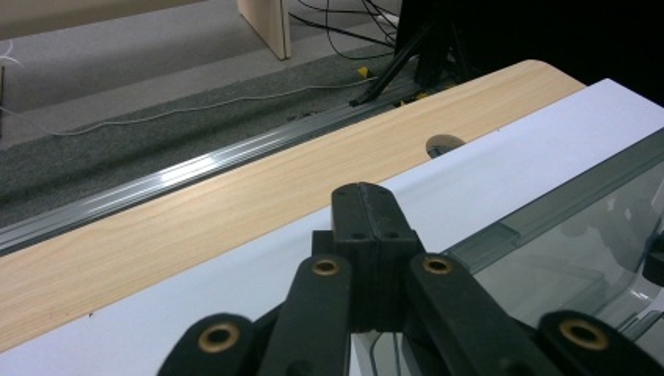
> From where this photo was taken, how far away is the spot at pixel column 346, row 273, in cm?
Around 7.0 cm.
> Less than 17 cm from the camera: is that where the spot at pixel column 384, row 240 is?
Yes.
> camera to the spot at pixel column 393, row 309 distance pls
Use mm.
It's 82 mm away.
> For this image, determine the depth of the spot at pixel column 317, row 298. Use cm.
6.3 cm, roughly.
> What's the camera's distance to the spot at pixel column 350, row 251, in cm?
That's 8.1 cm.
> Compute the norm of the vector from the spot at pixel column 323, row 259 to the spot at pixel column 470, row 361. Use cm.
Looks like 3.6 cm.
